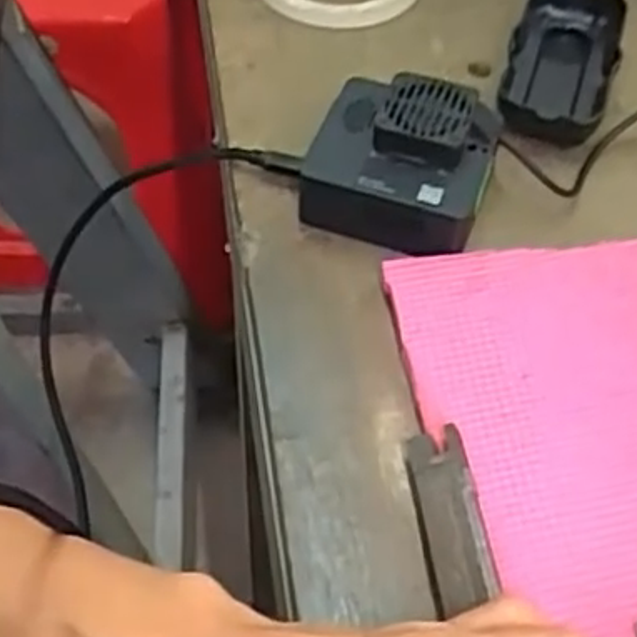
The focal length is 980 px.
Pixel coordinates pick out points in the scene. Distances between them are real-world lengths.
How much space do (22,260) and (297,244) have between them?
769mm

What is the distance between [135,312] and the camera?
3.435 ft

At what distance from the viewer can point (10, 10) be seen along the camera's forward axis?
2.345ft

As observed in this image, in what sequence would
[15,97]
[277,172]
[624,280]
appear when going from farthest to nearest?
[15,97]
[277,172]
[624,280]

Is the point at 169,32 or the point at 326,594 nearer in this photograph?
the point at 326,594

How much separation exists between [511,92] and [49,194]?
19.27 inches

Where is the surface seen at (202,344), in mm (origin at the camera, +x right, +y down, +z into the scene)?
(-136, 30, 1152)

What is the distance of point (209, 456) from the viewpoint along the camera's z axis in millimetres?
1125

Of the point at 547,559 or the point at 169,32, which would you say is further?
the point at 169,32

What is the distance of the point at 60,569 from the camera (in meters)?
0.327

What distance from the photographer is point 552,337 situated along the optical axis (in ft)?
1.316

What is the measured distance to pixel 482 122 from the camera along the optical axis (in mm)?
439

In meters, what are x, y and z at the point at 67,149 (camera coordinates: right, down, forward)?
(-0.210, -0.142, 0.819)

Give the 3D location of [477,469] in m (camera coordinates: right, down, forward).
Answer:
(0.060, 0.057, 0.372)

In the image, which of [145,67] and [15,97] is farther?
[145,67]

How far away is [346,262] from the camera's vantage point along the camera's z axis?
438 mm

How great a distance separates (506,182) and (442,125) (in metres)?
0.052

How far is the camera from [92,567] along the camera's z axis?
0.330 m

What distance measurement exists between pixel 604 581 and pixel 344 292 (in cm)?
15.9

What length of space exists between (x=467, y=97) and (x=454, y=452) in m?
0.164

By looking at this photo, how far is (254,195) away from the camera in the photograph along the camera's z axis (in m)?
0.463

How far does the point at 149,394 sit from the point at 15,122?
47.5 cm

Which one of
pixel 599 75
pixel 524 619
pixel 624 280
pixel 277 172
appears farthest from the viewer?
pixel 599 75
